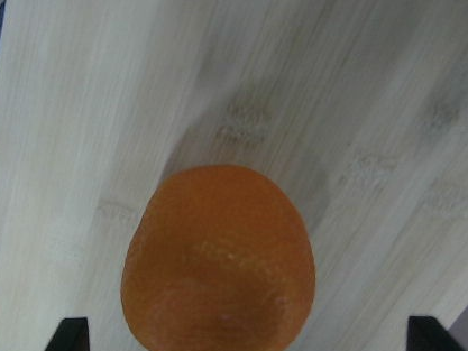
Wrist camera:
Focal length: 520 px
To face the orange located at (218,286) head-on, the arm should shift in its camera frame up.
Relative to the camera, the orange located at (218,286) sits at a depth of 16 centimetres.
